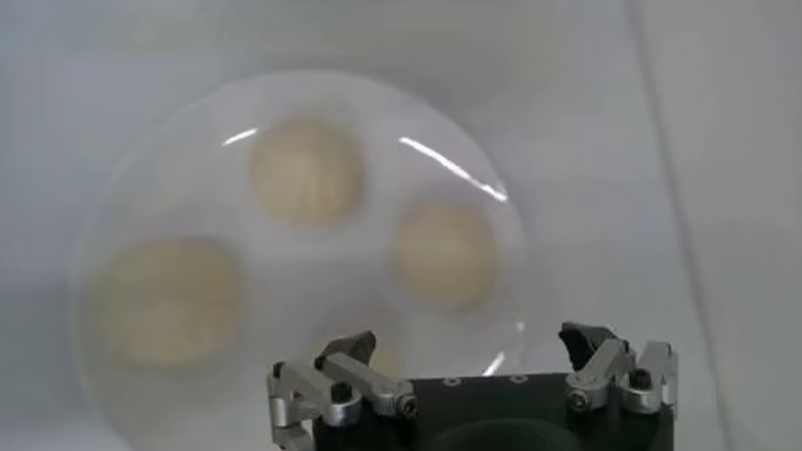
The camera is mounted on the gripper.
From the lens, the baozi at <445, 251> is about 38 centimetres away.
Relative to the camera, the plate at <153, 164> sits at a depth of 31 centimetres.
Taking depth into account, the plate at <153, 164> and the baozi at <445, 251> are 22 centimetres apart.
